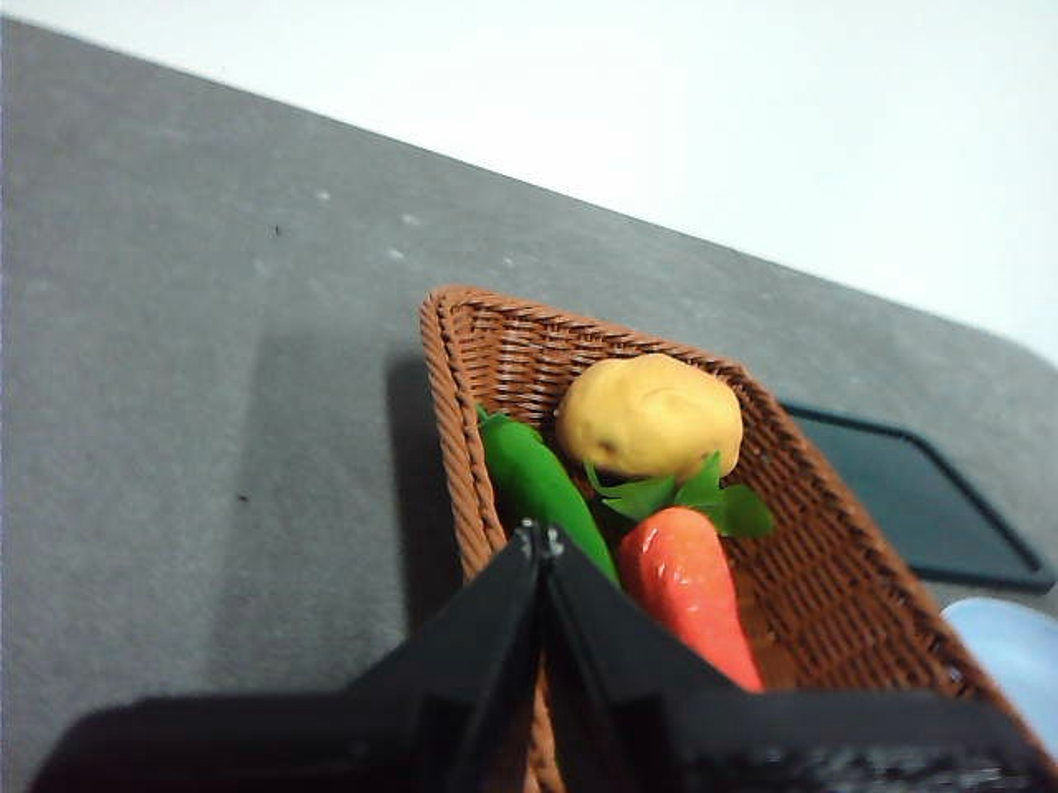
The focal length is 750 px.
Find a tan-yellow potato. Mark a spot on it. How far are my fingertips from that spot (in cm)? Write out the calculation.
Where the fingertips would meet: pixel (541, 549), depth ≈ 13.3 cm
Tan-yellow potato: pixel (648, 413), depth ≈ 34.1 cm
Ahead = object depth - fingertip depth = 34.1 - 13.3 = 20.8 cm
Right of the fingertips ≈ 4.9 cm
Down from the fingertips ≈ -1.9 cm
Total distance = √(ahead² + right² + down²) = √(20.8² + 4.9² + (-1.9)²) = 21.5 cm
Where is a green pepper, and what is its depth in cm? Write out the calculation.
Location: (526, 471)
Edges: (514, 515), (570, 479)
Span in pixels = √((570 - 514)² + (515 - 479)²) = 67 px
Real span ≈ 2.6 cm
Depth = focal length × real span / span in pixels = 750 × 2.6 / 67 = 29.1 cm
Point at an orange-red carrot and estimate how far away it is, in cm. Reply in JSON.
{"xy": [670, 557], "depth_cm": 28.1}
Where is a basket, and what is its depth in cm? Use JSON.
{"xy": [835, 610], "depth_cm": 31.4}
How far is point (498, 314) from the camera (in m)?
0.368
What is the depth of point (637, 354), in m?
0.397
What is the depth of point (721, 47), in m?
0.749
